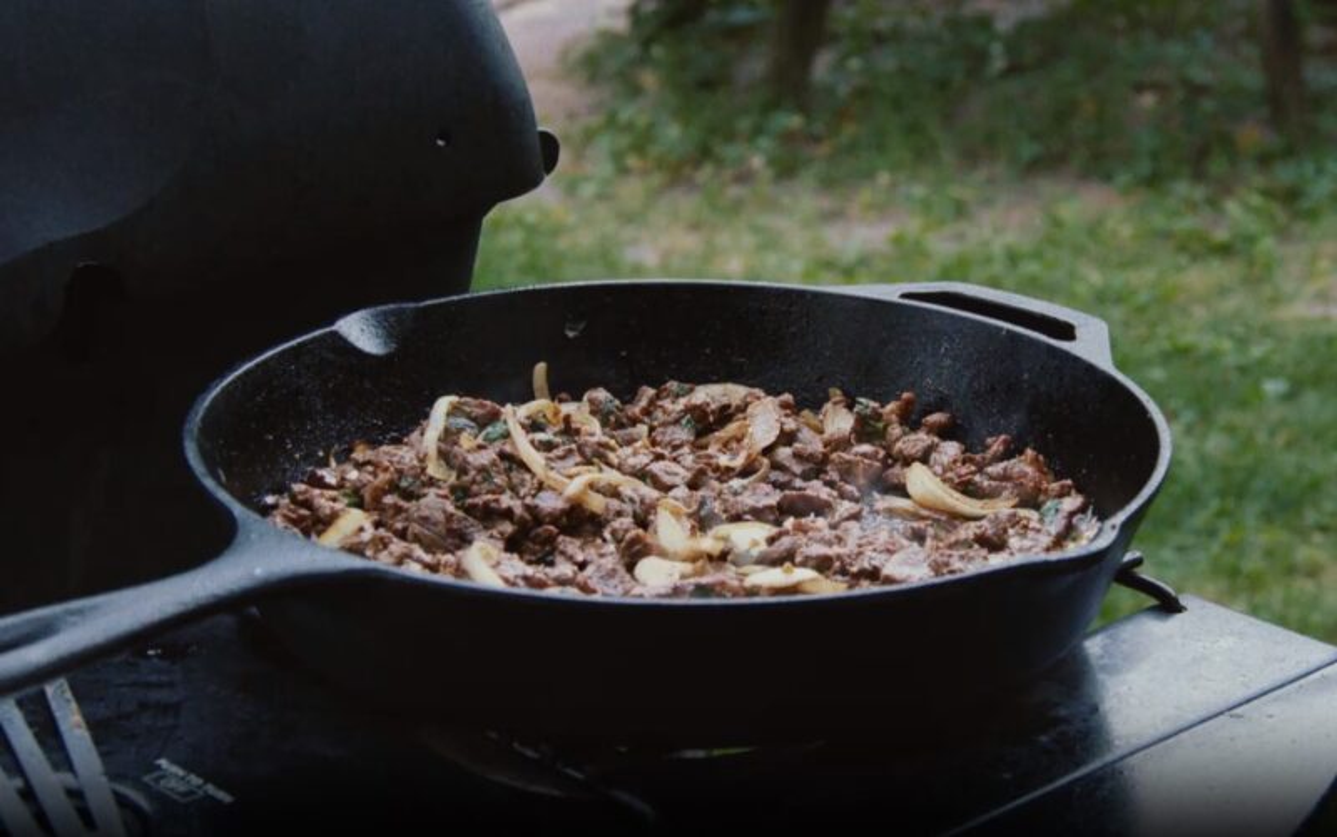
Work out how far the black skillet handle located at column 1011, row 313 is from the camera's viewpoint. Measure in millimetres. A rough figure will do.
1071
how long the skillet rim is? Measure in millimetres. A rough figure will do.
284
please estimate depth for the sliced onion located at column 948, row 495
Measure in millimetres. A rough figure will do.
972
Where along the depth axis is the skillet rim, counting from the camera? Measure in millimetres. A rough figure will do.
792
